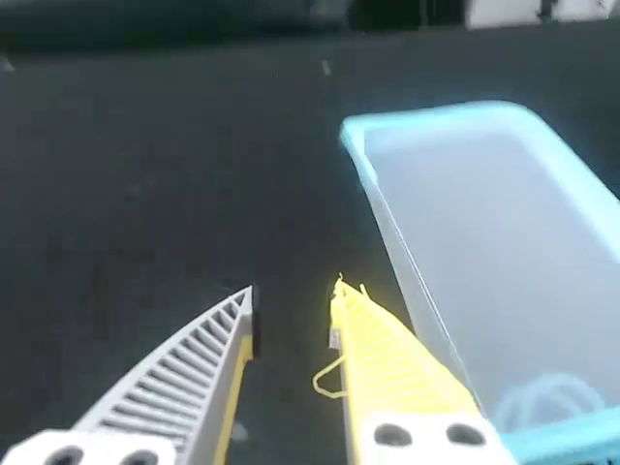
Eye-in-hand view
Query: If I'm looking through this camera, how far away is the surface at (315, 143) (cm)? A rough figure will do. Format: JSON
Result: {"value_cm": 34}
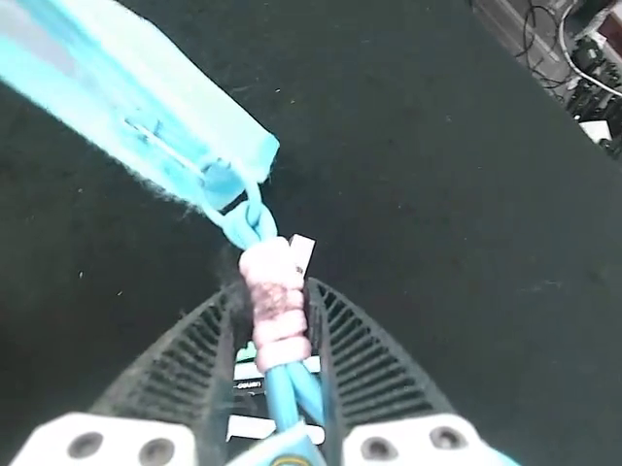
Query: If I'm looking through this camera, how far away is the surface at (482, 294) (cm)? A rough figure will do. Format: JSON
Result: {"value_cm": 38}
